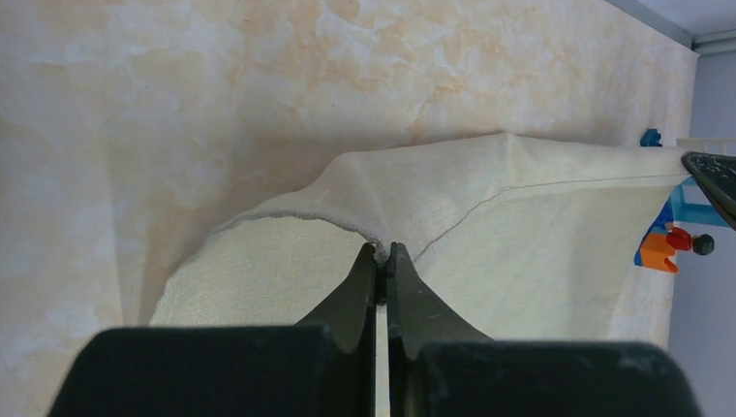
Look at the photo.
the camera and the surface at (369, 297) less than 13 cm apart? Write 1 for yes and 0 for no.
1
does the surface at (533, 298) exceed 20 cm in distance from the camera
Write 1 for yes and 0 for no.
1
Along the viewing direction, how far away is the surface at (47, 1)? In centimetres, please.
About 17.2 cm.
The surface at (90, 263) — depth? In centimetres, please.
19.2 cm.
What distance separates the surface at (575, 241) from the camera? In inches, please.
The depth is 17.2 in.
